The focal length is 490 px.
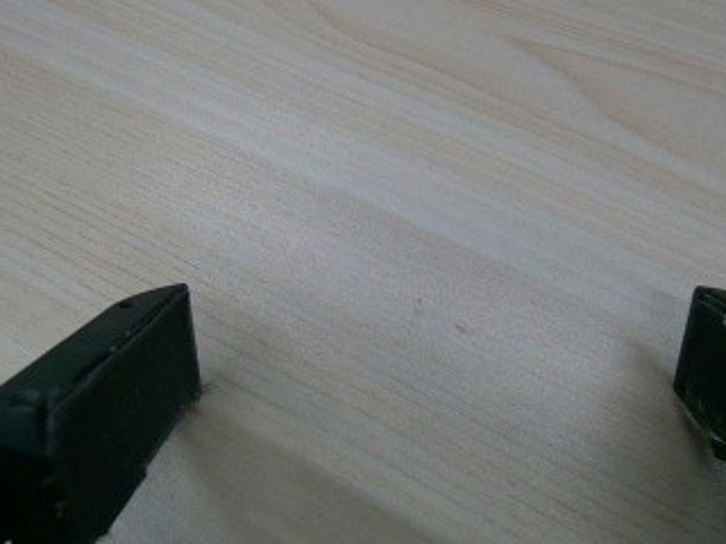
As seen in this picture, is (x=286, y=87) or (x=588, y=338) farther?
(x=286, y=87)

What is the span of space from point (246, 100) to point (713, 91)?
128mm

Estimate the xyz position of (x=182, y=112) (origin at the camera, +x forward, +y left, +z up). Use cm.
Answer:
(13.4, 4.8, 4.3)

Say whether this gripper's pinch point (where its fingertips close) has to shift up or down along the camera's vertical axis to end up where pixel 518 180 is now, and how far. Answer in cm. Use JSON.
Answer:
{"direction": "up", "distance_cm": 2.9}

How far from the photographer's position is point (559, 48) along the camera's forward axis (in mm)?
139

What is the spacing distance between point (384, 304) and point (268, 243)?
0.031m

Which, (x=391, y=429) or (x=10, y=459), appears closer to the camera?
(x=10, y=459)

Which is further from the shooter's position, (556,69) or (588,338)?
(556,69)

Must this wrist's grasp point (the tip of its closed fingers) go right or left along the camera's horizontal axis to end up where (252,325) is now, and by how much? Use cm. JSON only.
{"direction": "left", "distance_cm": 3.9}

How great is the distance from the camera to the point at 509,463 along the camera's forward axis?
0.303 feet

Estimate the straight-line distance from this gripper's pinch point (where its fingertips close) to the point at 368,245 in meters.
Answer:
0.019

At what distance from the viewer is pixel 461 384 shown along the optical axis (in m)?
0.099

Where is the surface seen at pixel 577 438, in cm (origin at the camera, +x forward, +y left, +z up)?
(9.3, -4.2, -3.3)

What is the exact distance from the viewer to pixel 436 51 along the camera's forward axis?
0.141m

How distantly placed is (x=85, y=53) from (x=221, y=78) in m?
0.043

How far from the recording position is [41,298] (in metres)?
0.112

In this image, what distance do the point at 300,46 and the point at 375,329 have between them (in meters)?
0.089

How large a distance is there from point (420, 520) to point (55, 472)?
61mm

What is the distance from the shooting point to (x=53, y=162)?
0.129m

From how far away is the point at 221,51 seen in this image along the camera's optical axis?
0.145 meters

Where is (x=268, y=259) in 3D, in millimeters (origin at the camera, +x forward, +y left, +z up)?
(113, 21, 3)

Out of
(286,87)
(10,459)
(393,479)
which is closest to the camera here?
(10,459)

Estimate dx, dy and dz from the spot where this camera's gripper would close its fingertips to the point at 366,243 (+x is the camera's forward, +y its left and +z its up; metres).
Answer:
(0.002, 0.015, 0.013)

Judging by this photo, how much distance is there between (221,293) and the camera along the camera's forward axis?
110mm

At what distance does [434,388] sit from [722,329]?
5.1cm

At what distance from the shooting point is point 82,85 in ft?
0.463

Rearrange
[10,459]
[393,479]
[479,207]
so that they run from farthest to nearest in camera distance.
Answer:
[479,207], [393,479], [10,459]
